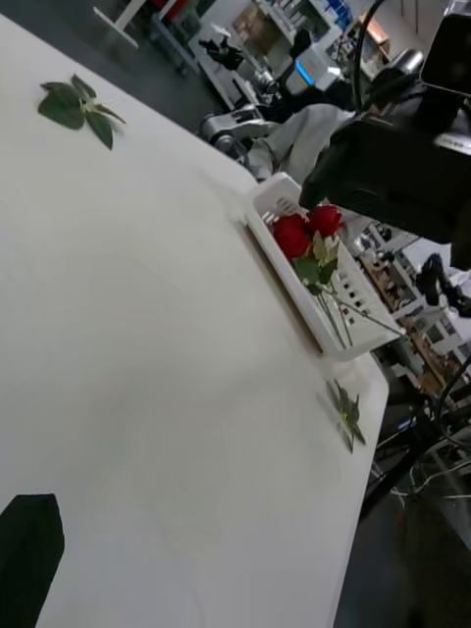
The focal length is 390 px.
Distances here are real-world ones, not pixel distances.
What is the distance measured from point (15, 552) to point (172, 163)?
0.633 meters

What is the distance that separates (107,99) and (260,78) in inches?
74.84

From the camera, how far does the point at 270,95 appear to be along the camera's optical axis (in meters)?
2.277

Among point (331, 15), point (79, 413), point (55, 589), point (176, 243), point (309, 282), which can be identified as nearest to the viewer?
point (55, 589)

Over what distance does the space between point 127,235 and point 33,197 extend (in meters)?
0.100

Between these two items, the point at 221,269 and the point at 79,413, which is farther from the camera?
the point at 221,269

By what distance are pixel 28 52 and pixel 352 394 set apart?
69.9cm

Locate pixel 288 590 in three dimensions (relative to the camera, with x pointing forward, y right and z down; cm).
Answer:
(29.6, 4.3, 21.5)

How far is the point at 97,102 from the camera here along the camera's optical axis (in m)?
0.532

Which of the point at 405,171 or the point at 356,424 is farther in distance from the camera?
the point at 356,424

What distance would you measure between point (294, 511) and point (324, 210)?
1.923ft

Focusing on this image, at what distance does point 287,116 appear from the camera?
7.089ft

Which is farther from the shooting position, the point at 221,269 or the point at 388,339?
the point at 388,339

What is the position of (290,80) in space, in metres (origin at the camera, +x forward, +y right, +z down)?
(2.063, 0.311, -1.263)

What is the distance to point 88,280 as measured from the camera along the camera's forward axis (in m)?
0.314

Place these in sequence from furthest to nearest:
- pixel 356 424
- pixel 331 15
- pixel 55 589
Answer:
pixel 331 15 → pixel 356 424 → pixel 55 589

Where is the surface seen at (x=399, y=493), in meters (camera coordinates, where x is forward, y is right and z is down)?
(2.894, 1.262, 1.359)

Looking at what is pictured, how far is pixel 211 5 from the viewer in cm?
581.0

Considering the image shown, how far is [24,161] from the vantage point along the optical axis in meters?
0.332

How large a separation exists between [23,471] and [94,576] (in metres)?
0.065

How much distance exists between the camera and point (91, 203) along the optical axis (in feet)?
1.240

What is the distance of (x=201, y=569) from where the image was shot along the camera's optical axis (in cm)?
24.4

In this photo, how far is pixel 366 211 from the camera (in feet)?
0.975
